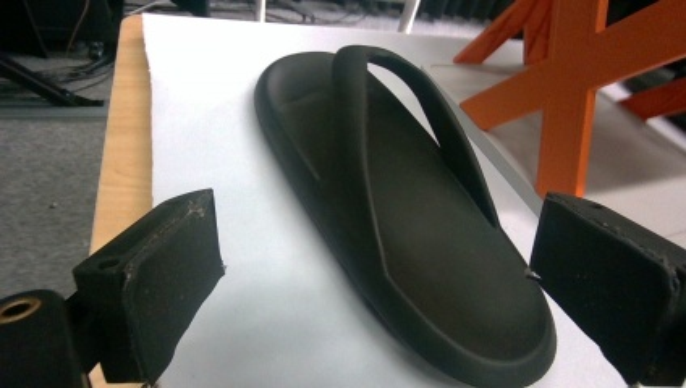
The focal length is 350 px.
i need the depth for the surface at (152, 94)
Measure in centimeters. Looks like 26.0 cm.
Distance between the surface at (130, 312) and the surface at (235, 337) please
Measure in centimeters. Straight line: 10.4 cm.
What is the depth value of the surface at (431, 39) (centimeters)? Roughly 45.3 cm from the viewpoint.
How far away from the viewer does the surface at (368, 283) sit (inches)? Its depth is about 6.5 in.
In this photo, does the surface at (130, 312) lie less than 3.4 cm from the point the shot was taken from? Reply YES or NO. NO
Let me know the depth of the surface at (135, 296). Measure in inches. Close to 2.4 in.
